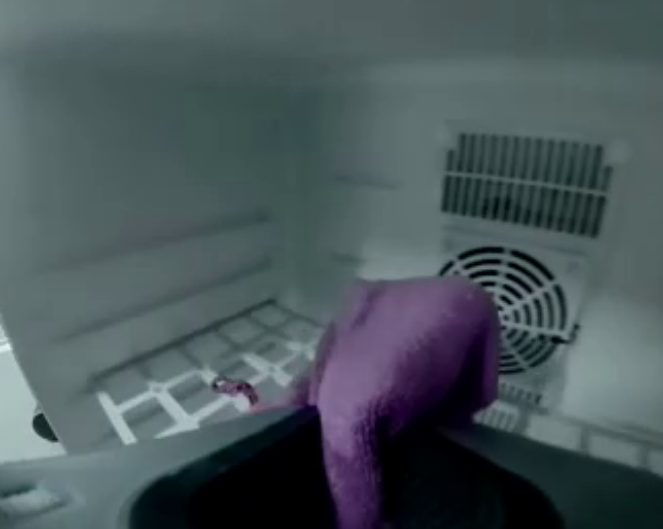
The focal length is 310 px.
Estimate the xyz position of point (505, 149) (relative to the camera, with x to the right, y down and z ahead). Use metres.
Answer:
(0.087, -0.058, 0.136)

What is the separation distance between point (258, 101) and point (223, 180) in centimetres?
6.3

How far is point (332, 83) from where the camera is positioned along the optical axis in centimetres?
18.5

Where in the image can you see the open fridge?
(307, 33)

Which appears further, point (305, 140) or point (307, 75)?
point (305, 140)

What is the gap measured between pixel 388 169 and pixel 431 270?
0.222 ft

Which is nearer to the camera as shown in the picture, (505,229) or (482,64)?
(482,64)

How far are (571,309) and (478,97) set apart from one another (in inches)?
4.67

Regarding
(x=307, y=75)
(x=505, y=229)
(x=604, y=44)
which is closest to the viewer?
(x=604, y=44)

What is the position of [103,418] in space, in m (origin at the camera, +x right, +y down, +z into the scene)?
(-0.150, 0.101, 0.170)

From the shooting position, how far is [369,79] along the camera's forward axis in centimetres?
16.8

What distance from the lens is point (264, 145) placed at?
0.222m

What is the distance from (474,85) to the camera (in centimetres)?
13.4

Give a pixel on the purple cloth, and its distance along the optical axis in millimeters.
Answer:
(400, 367), 91 millimeters

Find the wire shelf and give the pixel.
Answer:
(176, 390)

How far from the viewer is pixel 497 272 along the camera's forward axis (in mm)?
154

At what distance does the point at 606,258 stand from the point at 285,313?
0.760 feet

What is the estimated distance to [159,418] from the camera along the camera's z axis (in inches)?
6.09

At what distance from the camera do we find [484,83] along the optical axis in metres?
0.131

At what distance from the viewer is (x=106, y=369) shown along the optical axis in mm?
173
